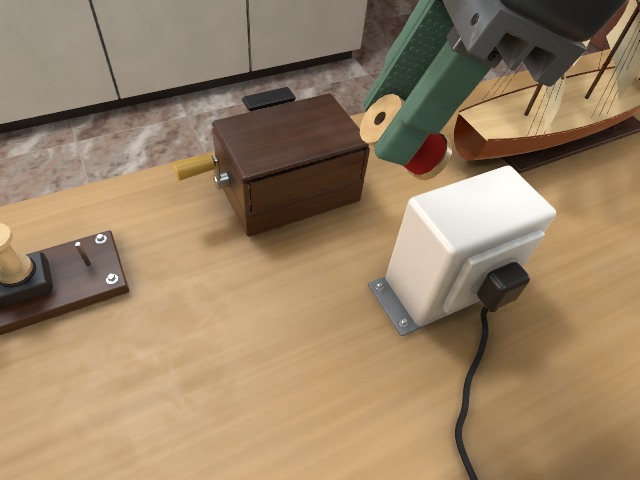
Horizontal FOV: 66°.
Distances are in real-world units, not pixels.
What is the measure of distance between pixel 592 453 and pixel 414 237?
9.72 inches

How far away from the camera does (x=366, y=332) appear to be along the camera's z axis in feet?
1.617

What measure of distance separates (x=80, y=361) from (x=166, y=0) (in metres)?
1.509

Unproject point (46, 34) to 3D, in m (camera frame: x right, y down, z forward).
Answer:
(-0.860, -0.646, 1.537)

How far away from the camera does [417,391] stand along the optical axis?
45.8cm

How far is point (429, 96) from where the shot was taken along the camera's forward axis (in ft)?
0.786

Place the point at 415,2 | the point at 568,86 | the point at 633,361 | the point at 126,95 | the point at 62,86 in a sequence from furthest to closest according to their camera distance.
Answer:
the point at 415,2, the point at 126,95, the point at 62,86, the point at 568,86, the point at 633,361

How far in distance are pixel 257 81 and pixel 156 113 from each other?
44.9 cm

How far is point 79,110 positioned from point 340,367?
176.3cm

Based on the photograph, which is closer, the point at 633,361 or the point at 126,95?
the point at 633,361

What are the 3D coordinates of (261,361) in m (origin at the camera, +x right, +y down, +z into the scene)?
(-0.056, 0.116, 0.466)

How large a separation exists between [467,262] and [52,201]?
0.471 metres

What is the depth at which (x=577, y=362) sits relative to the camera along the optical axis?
488mm

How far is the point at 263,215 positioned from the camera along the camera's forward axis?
0.540 metres

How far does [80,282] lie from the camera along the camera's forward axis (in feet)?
1.606

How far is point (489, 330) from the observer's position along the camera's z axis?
0.504 m

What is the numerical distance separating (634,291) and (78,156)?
5.650ft

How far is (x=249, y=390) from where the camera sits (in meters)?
0.448

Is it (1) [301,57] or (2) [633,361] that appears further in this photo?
(1) [301,57]

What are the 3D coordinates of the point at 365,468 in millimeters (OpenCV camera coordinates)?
(38, 193, 413)

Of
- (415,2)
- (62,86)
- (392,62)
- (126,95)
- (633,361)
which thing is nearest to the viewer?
(392,62)

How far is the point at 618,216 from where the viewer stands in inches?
24.40
